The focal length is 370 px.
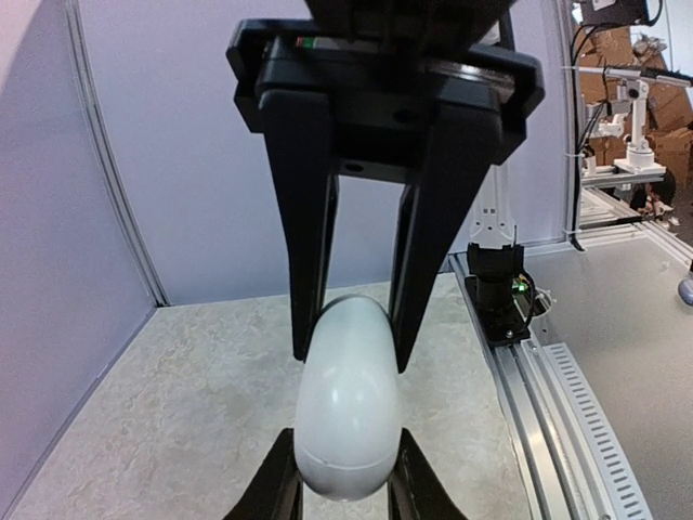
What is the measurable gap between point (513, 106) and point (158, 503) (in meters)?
0.53

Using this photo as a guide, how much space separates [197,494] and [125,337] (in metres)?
0.51

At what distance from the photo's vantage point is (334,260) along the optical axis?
0.81m

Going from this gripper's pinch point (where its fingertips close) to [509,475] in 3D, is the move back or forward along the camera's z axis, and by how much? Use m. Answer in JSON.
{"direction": "forward", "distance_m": 0.231}

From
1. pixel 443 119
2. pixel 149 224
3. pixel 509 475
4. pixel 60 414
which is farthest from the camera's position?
pixel 149 224

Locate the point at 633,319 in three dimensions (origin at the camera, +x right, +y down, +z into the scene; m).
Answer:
(0.478, 0.105, 0.472)

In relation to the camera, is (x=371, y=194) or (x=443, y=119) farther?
(x=371, y=194)

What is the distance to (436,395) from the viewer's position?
1.499 ft

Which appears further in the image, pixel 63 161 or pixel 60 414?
pixel 63 161

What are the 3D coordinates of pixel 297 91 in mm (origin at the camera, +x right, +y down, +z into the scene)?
(-12, -43, 90)

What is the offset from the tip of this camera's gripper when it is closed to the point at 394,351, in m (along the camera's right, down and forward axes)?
(0.014, -0.025, 0.011)

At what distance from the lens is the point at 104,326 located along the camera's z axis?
0.68m

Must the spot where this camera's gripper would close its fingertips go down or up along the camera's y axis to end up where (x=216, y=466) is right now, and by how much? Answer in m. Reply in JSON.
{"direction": "down", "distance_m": 0.222}

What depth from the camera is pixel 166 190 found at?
775mm

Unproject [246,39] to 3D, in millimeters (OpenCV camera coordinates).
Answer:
(-29, -65, 95)

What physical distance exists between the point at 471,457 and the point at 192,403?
0.42 m

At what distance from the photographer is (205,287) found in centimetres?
87.8

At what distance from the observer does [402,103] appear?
0.09 metres

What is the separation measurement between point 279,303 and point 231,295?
194 mm

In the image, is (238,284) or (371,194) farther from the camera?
(238,284)

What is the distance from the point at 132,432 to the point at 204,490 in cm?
18.7

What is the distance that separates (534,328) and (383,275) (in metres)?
0.36

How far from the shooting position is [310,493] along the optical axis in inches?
14.08

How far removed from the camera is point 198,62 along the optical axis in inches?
25.46

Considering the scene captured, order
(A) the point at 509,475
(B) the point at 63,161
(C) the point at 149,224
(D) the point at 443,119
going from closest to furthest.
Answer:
(D) the point at 443,119, (A) the point at 509,475, (B) the point at 63,161, (C) the point at 149,224

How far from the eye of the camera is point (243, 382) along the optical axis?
55.2 centimetres

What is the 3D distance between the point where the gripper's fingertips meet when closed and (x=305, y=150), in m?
0.08
